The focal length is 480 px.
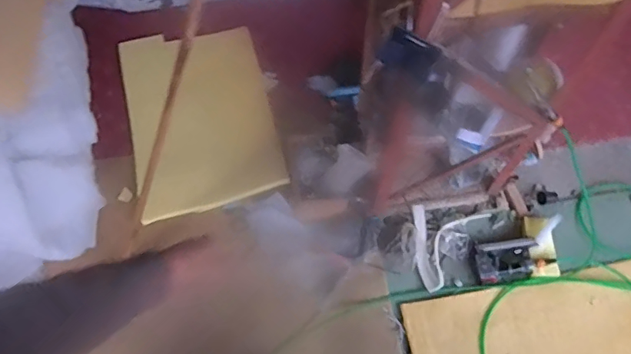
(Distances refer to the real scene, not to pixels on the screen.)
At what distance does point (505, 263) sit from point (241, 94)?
41.09 inches

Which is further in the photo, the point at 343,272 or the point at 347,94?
the point at 347,94

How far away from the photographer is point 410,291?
152.6 centimetres

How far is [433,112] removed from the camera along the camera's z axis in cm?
113.6

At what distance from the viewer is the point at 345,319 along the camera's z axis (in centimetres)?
150.9

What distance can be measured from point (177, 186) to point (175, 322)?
17.40 inches

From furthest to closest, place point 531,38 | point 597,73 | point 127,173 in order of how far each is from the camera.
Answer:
point 597,73 → point 127,173 → point 531,38

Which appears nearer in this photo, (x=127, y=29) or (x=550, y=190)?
(x=550, y=190)

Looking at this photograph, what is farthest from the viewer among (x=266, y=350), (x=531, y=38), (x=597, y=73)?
(x=597, y=73)

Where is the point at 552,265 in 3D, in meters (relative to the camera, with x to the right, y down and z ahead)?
(0.743, 0.277, 1.529)

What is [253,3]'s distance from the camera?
201.8 centimetres

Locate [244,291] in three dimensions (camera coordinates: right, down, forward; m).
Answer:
(-0.231, 0.370, 1.559)

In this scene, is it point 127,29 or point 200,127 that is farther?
point 127,29

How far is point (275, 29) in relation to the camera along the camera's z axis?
1987 millimetres

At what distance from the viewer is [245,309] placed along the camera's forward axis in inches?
60.59

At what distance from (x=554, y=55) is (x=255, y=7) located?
1203mm

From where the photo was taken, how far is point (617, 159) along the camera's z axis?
1718mm

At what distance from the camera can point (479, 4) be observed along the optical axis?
2.637 feet

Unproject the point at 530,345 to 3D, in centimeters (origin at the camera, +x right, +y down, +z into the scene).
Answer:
(65.6, 51.6, 148.5)

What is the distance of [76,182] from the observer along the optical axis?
146.2 cm

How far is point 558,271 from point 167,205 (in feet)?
4.155

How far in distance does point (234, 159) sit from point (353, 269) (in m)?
0.547

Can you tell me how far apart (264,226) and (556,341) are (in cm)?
96.7
